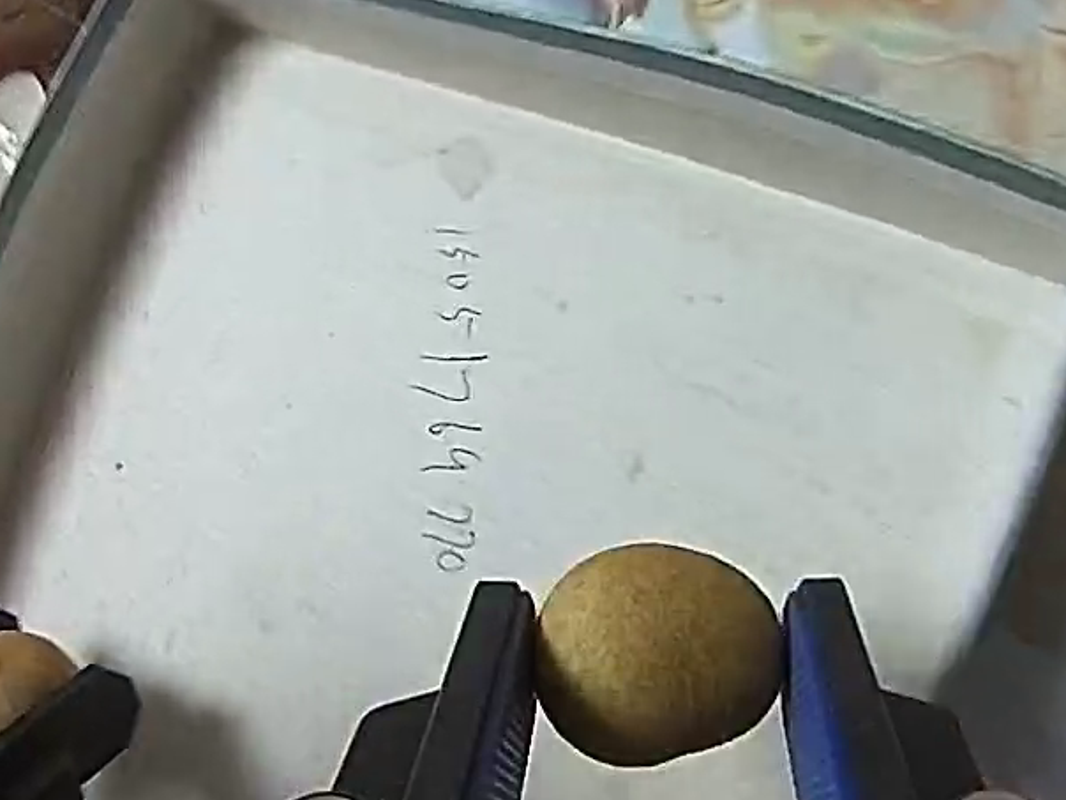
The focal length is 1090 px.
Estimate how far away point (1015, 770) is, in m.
0.150
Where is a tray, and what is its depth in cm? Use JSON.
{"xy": [360, 306], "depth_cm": 20.3}
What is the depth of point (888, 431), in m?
0.166
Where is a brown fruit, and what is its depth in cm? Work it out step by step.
Pixel: (664, 656)
Opposite edges: (660, 543), (660, 762)
Size in the image = 762 - 543 = 219 px
Physical size: about 2.4 cm
Distance from the camera = focal length * physical size / size in the image = 1090 * 2.4 / 219 = 11.9 cm
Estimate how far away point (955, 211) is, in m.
0.159
